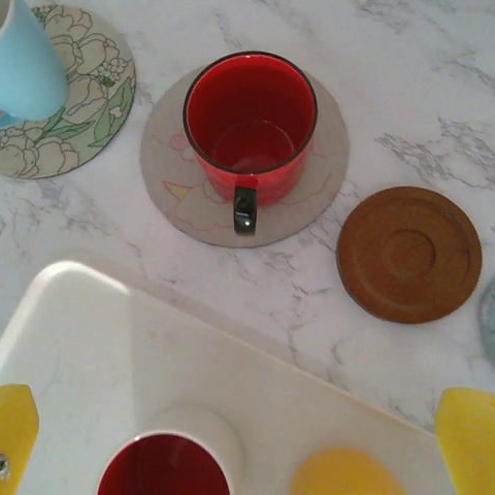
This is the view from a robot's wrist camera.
Q: What sign is the floral coaster @ (x=52, y=146)'s horizontal offset from centre if rightward counts as positive, negative or positive?
a: negative b: positive
A: a
Q: If the image were mirrored left to right before planning, on which side, right or left, would the floral coaster @ (x=52, y=146) appear?
a: left b: right
A: b
